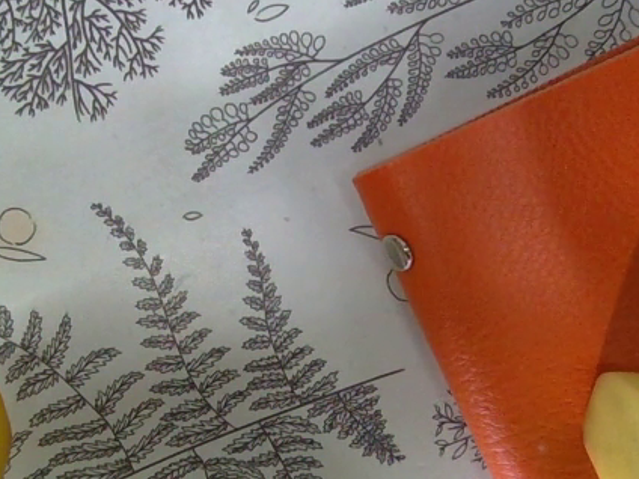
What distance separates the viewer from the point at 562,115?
0.090m

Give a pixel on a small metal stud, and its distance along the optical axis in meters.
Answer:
(400, 255), 0.097 meters

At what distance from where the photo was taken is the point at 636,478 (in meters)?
0.087

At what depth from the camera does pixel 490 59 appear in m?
0.103

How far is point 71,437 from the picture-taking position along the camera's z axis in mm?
110

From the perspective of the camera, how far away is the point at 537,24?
103 millimetres

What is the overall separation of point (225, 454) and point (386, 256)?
0.153ft

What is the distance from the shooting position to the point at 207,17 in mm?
103

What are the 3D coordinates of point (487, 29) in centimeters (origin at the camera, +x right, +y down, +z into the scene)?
(3.0, -3.7, 10.3)

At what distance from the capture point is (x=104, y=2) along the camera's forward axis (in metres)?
0.103

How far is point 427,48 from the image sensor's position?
4.07 inches

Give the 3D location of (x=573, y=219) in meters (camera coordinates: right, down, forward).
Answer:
(0.039, -0.003, 0.092)

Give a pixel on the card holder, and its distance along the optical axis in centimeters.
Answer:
[555,238], 9.2 centimeters

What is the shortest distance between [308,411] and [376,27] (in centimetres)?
7.0

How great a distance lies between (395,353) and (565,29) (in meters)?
0.065

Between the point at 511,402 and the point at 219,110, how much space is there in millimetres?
69
